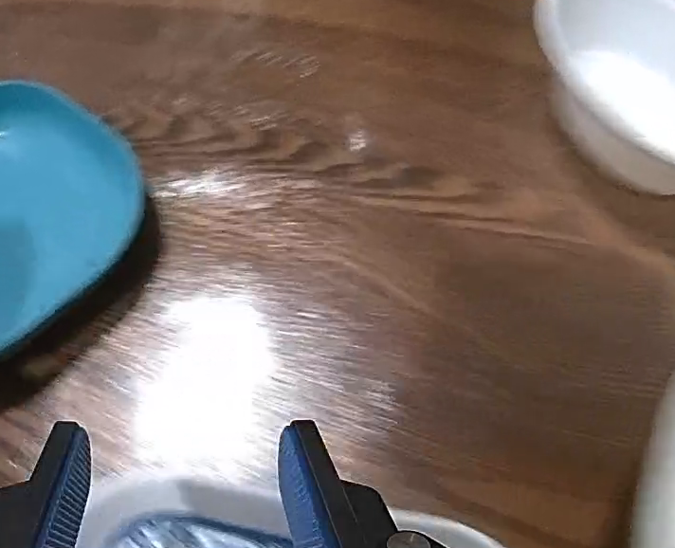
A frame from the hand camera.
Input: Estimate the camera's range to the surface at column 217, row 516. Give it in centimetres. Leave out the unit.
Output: 16.2
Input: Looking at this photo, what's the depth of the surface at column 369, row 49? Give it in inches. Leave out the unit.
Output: 10.5
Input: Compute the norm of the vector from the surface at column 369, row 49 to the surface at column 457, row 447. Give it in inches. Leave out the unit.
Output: 7.2
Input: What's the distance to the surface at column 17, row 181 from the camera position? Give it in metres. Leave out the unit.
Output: 0.223
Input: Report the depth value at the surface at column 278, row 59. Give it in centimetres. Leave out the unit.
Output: 26.3
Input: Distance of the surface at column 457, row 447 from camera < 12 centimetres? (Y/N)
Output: N
